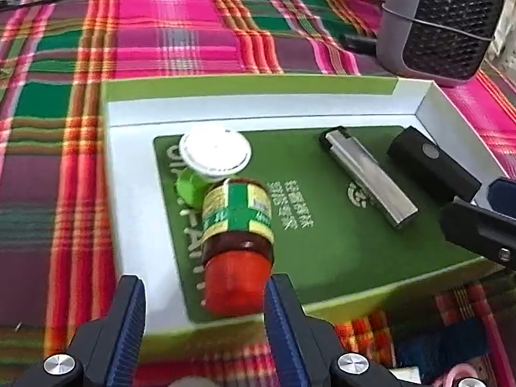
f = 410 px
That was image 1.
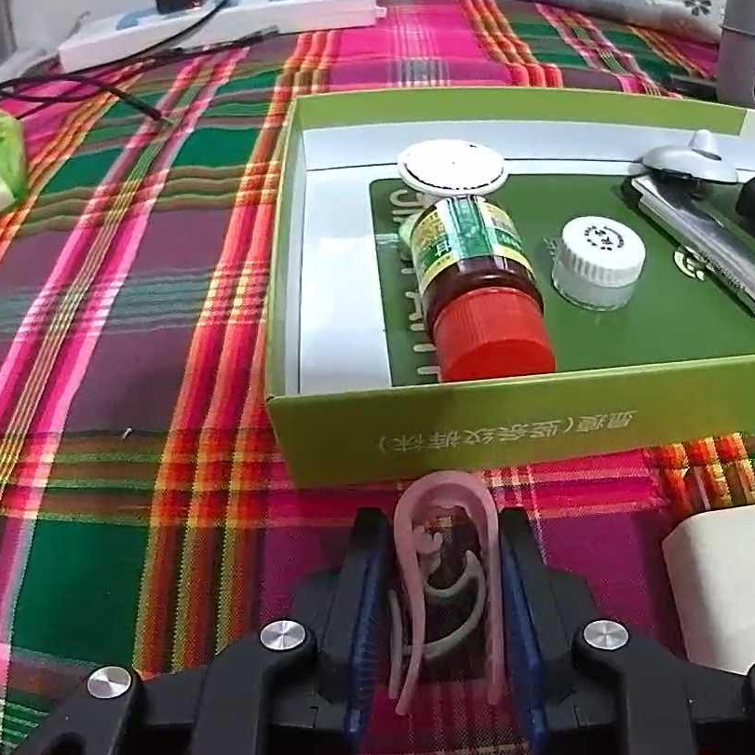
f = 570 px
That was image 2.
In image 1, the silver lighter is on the right.
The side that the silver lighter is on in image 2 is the right.
